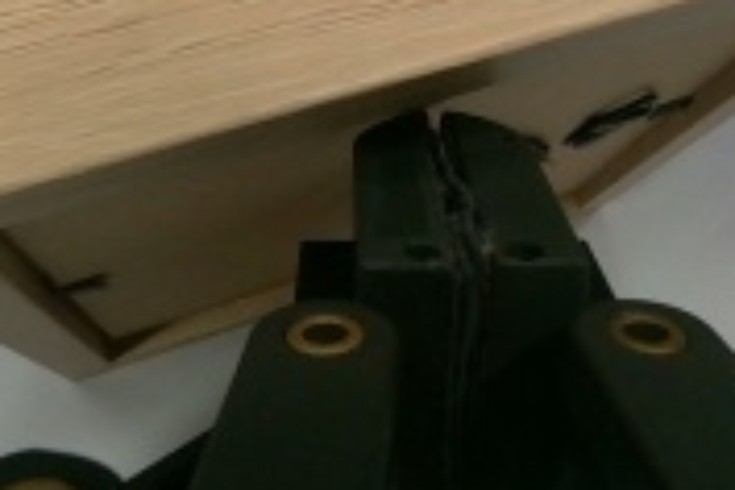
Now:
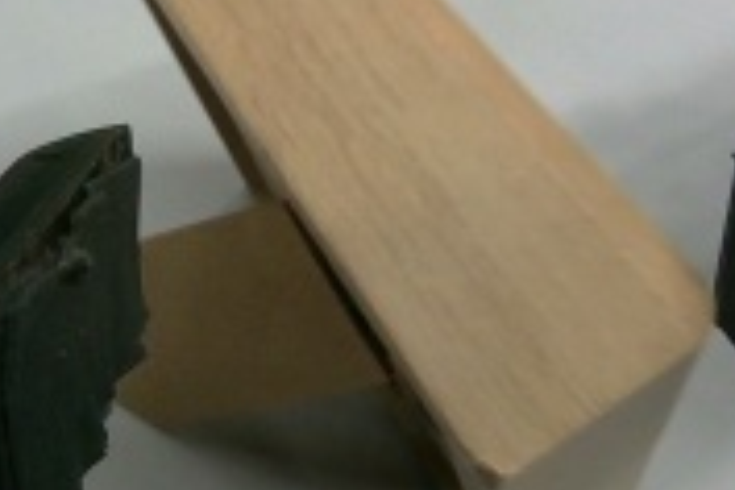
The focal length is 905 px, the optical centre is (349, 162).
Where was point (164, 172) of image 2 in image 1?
hidden
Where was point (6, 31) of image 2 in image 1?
out of view
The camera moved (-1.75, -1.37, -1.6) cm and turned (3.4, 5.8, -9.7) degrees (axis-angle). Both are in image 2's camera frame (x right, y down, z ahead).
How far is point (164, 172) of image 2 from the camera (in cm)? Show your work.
Same point in image 1: hidden, so can't triangulate
Depth: about 24.0 cm
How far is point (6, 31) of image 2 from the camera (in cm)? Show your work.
Same point in image 1: out of view, so can't triangulate
Depth: about 26.6 cm
